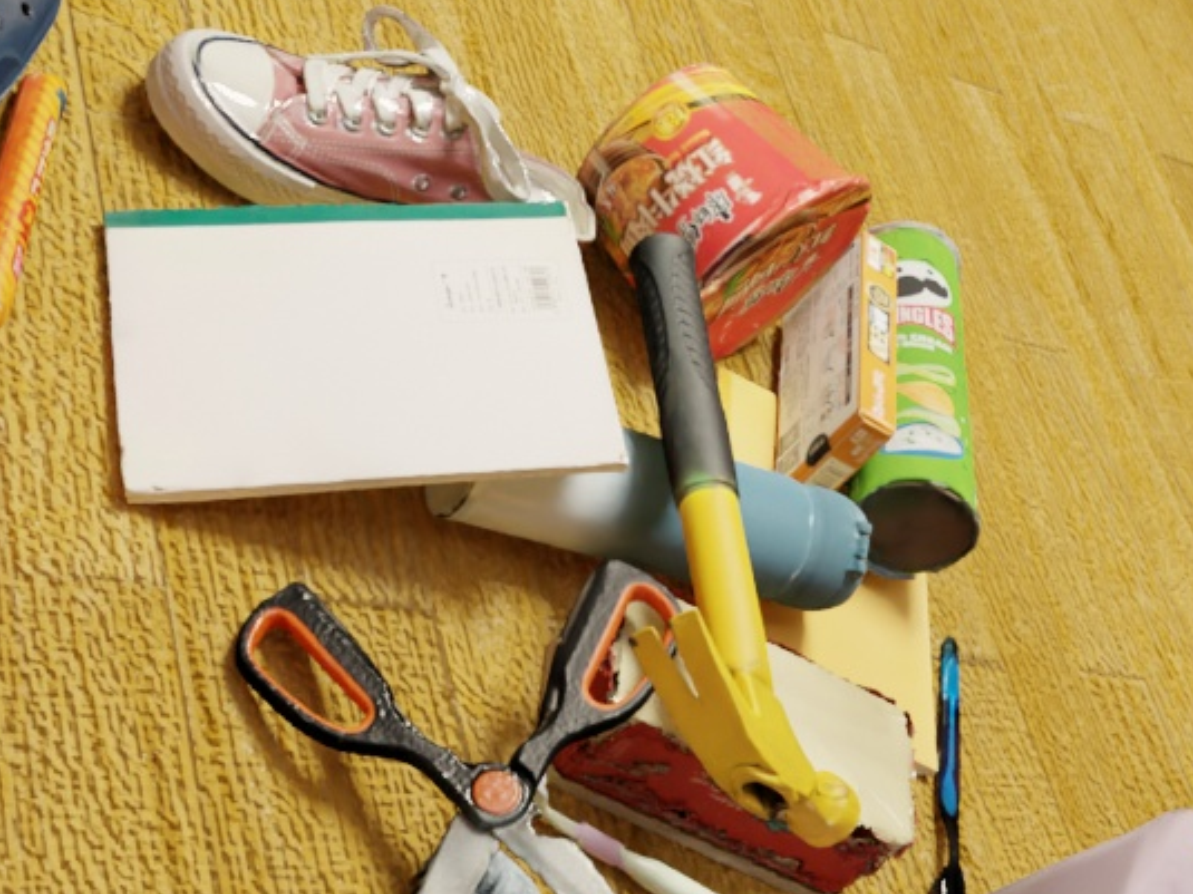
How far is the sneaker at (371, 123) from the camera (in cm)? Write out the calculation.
Edge pixels: (161, 126), (569, 174)
Physical size parallel to the image plane ≈ 19.8 cm
Size in the image = √((569 − 161)² + (174 − 126)²) = 411 px
Focal length ≈ 2050 px
Depth = focal length × physical size / size in the image = 2050 × 19.8 / 411 = 98.8 cm
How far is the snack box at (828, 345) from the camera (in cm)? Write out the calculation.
Edge pixels: (846, 250), (842, 486)
Physical size parallel to the image plane ≈ 12.7 cm
Size in the image = √((846 − 842)² + (486 − 250)²) = 236 px
Depth = focal length × physical size / size in the image = 2050 × 12.7 / 236 = 110.3 cm
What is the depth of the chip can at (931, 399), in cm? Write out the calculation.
Edge pixels: (895, 222), (920, 574)
Physical size parallel to the image plane ≈ 19.6 cm
Size in the image = √((920 − 895)² + (574 − 222)²) = 353 px
Depth = focal length × physical size / size in the image = 2050 × 19.6 / 353 = 113.8 cm
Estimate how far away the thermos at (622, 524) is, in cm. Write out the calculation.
Edge pixels: (431, 487), (852, 597)
Physical size parallel to the image plane ≈ 20.4 cm
Size in the image = √((852 − 431)² + (597 − 487)²) = 435 px
Depth = focal length × physical size / size in the image = 2050 × 20.4 / 435 = 96.1 cm
